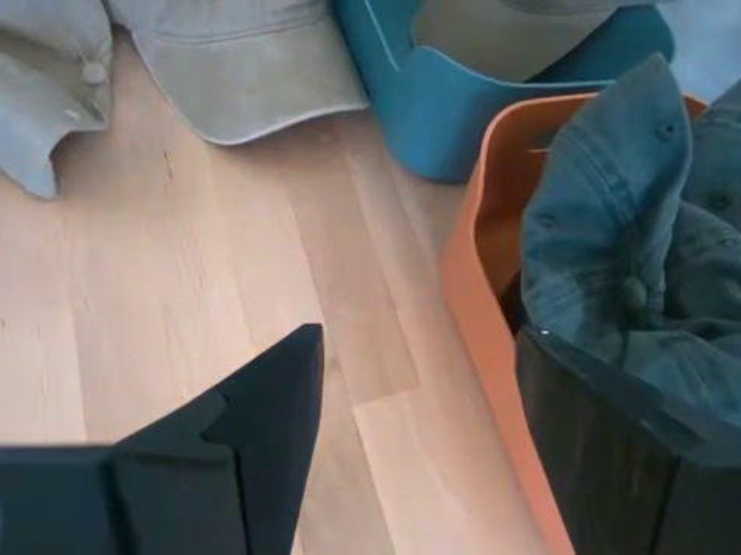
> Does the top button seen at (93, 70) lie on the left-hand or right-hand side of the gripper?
The answer is left.
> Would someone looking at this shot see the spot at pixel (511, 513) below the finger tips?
Yes.
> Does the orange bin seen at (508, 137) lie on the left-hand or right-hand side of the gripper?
The answer is right.
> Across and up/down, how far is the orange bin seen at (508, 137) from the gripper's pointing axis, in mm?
Go 64 mm to the right and 30 mm up.
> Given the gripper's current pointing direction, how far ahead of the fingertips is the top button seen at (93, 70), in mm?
Estimated 268 mm.
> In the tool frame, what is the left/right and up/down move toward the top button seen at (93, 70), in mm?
To center the top button seen at (93, 70) on the tool axis, the gripper moves 201 mm to the left and 69 mm up.
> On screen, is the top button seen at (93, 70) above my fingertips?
Yes.
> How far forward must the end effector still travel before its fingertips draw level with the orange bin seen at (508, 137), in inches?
Looks like 7.5 in.
